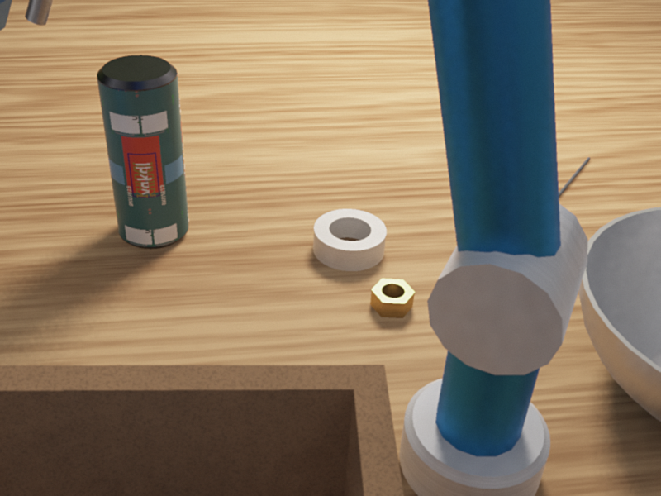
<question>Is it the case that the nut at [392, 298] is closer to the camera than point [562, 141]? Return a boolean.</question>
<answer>true</answer>
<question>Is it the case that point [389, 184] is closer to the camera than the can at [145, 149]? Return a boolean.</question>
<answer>false</answer>
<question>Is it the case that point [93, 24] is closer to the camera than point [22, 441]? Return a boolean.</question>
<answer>false</answer>
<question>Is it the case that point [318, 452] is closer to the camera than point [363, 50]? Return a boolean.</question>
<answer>true</answer>
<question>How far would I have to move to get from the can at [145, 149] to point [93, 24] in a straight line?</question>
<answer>~0.495 metres</answer>
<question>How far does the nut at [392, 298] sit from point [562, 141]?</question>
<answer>Roughly 0.322 metres in a straight line.</answer>
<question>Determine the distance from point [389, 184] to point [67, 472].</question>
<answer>0.454 metres</answer>
